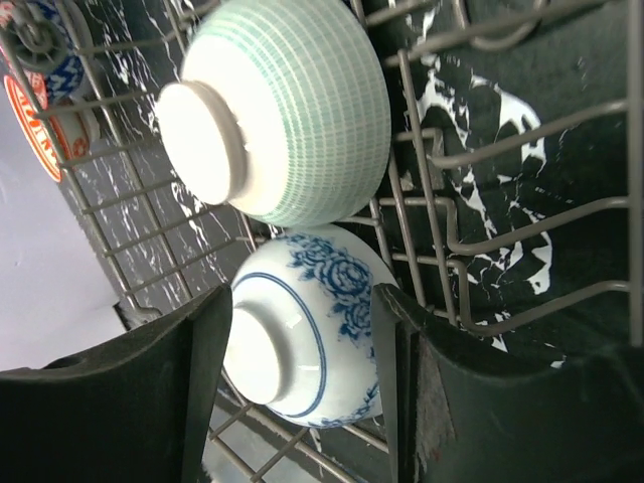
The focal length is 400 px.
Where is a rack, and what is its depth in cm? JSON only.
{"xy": [486, 37], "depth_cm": 13.0}
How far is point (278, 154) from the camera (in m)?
0.148
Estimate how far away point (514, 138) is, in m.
0.130
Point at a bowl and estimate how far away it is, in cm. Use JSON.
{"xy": [276, 116], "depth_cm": 14.1}
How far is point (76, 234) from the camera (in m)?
0.849
